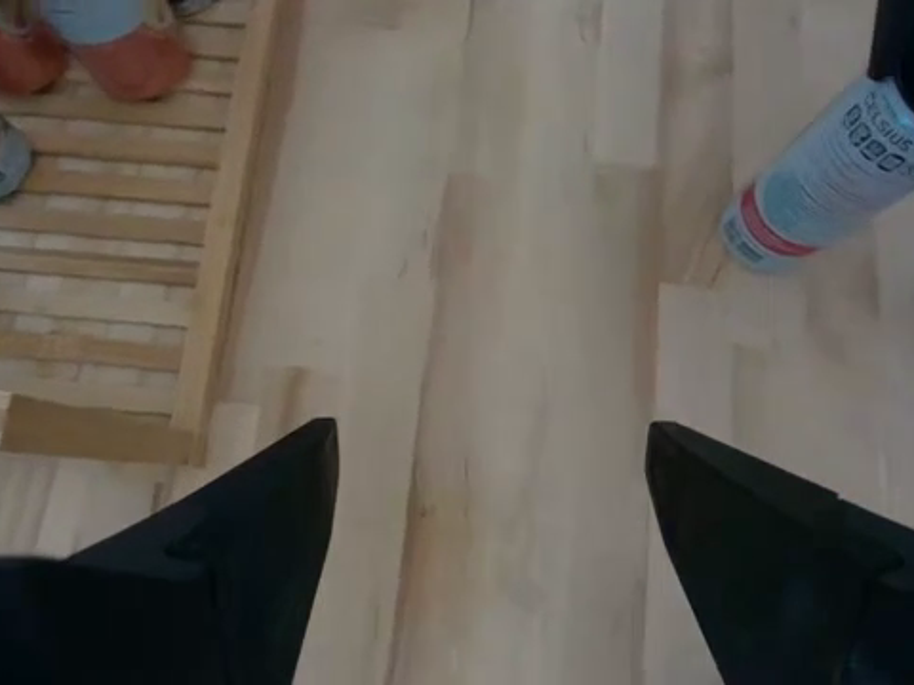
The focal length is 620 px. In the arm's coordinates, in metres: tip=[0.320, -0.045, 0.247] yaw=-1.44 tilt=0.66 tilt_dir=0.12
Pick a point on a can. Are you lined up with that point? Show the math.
Can: at (907, 124)
Where the gripper would land if lowered vertically: (466, 520)
Error right in the picture ~ 0.174 m
Error up in the picture ~ 0.147 m
Picture right, in the arm's axes = (cos(yaw), sin(yaw)) = (cos(-1.44), sin(-1.44)) = (0.130, -0.991)
Picture up, in the arm's axes = (-sin(yaw), cos(yaw)) = (0.991, 0.130)
Move = error right * picture right + error up * picture up = 0.174 * (0.130, -0.991) + 0.147 * (0.991, 0.130) = (0.168, -0.153) m
New position = tip + move = (0.320, -0.045) + (0.168, -0.153) = (0.488, -0.198) m
Distance to move = sqrt(0.168**2 + (-0.153)**2) = 0.227 m
Lined up (within 0.02 m)? 0.227 >= 0.02, so no
